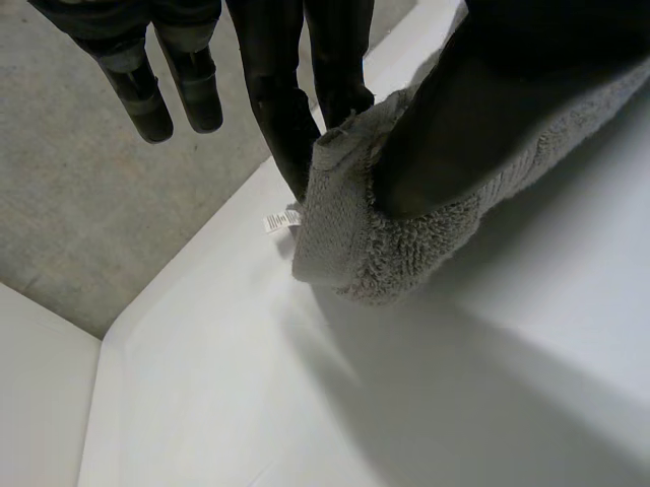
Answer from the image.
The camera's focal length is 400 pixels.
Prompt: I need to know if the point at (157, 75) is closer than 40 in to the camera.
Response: Yes.

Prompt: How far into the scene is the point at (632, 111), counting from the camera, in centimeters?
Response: 23.0 cm.

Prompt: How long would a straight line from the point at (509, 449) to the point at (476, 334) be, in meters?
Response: 0.057 m.

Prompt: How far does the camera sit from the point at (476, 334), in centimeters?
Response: 20.2 cm.

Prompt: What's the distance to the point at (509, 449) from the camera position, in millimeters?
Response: 160 mm.

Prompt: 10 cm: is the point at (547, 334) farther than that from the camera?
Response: Yes.

